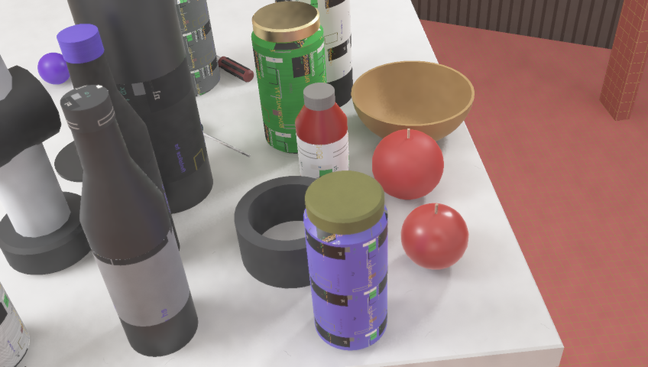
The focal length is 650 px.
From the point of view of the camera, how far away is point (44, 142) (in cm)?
78.4

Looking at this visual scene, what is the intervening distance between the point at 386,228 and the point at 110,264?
7.84 inches

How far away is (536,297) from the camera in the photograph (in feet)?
1.84

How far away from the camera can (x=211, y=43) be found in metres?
0.82

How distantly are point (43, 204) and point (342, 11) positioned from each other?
0.38 m

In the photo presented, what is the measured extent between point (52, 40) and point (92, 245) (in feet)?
2.10

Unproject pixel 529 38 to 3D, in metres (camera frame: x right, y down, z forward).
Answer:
(0.872, -0.613, 2.762)

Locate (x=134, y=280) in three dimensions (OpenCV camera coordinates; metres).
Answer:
(-0.138, 0.071, 0.476)

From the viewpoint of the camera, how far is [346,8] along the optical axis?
0.74m

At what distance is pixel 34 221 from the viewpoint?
0.59m

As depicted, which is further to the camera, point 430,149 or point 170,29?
point 430,149

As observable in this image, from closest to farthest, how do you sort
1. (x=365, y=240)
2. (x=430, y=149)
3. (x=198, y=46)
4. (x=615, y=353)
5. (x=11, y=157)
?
(x=365, y=240)
(x=11, y=157)
(x=430, y=149)
(x=198, y=46)
(x=615, y=353)

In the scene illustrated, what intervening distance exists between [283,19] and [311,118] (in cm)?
11.0

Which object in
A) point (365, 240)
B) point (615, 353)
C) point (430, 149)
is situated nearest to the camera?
point (365, 240)

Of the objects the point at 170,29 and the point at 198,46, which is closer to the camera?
the point at 170,29

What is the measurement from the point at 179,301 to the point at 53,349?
0.413ft

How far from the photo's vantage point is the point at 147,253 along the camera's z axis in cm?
46.6

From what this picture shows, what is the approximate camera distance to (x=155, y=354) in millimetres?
533

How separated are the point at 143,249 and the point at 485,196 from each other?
1.171 ft

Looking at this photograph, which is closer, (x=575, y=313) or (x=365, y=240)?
(x=365, y=240)

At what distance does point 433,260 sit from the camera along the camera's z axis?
562mm

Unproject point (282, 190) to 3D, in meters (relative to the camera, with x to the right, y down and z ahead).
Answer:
(-0.040, 0.007, 0.625)

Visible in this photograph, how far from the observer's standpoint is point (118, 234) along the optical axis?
1.468 ft
